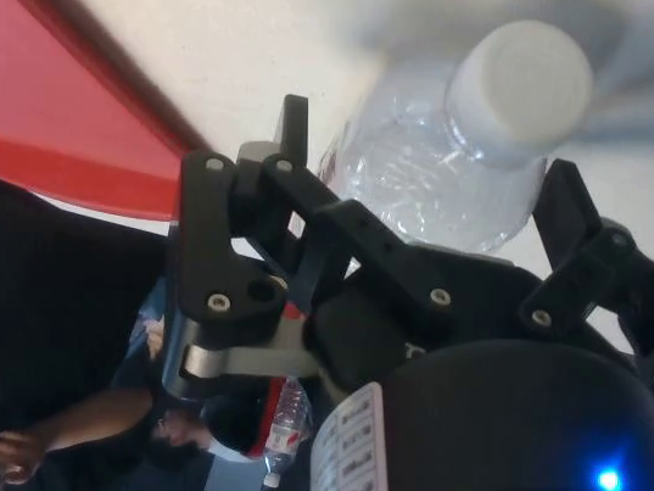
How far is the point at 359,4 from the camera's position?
0.741 ft

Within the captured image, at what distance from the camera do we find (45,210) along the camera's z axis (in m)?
1.33

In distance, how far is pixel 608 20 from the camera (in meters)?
0.20

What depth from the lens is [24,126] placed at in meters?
0.48

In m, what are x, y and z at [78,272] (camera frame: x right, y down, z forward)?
(-0.459, 0.050, 1.385)

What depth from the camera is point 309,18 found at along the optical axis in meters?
0.24

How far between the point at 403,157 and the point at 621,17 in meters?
0.07

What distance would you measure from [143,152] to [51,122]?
5.7 cm

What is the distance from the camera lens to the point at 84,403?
142.8 centimetres

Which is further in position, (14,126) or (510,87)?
(14,126)

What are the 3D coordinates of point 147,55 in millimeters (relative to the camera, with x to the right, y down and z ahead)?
(-75, -79, 313)

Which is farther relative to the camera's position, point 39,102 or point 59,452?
point 59,452

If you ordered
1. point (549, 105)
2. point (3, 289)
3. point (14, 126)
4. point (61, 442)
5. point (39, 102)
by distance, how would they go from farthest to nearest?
point (61, 442) → point (3, 289) → point (14, 126) → point (39, 102) → point (549, 105)

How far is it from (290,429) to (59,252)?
61.3 cm

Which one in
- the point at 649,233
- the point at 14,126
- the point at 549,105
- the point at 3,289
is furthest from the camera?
the point at 3,289

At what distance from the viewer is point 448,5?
21.2 cm

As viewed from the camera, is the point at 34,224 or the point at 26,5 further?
the point at 34,224

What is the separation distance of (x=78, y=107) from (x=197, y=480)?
5.75 meters

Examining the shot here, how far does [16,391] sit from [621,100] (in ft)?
4.22

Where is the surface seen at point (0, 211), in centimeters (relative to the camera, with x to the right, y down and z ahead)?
(-54.7, -5.7, 126.2)

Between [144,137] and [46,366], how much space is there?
1.05 metres

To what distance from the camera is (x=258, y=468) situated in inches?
224.17

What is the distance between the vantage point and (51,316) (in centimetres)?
134.9
